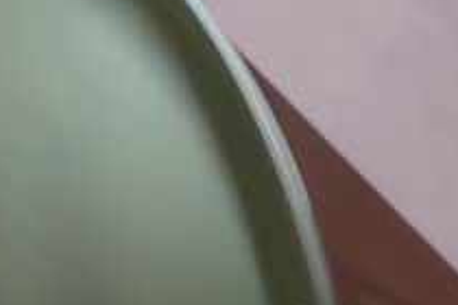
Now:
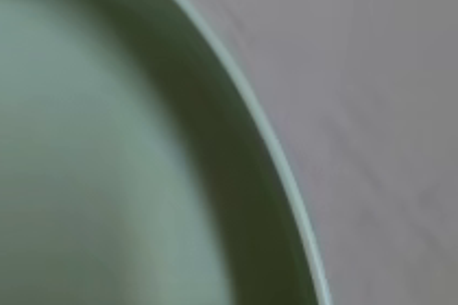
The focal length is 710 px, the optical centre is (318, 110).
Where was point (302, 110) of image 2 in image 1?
out of view
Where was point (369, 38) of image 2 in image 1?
out of view
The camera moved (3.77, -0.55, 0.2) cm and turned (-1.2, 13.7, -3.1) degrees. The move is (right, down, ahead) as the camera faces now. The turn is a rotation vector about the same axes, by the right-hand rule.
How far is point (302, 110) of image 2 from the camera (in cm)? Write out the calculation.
Match in image 1: out of view, so can't triangulate
Estimated depth ≈ 49.3 cm
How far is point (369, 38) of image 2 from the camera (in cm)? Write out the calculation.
Match in image 1: out of view, so can't triangulate
Estimated depth ≈ 47.0 cm
